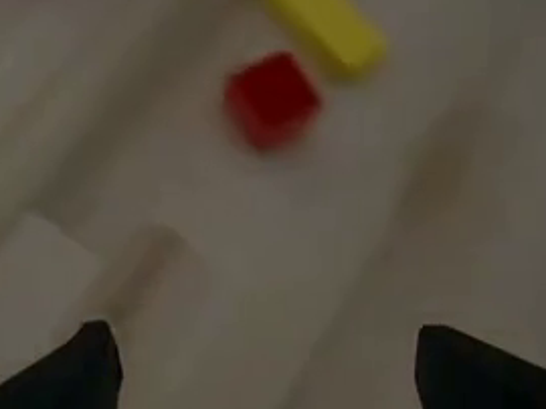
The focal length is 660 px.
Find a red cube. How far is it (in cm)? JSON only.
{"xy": [271, 98], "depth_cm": 28.1}
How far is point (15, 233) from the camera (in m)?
0.277
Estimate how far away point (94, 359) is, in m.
0.089
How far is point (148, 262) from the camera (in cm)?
27.8
